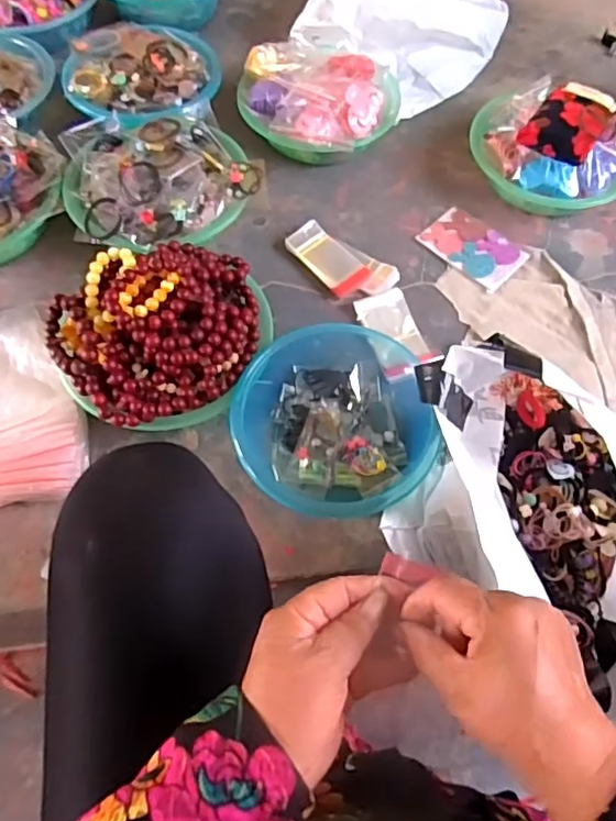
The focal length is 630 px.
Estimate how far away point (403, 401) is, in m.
0.683
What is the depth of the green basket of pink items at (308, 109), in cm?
95.6
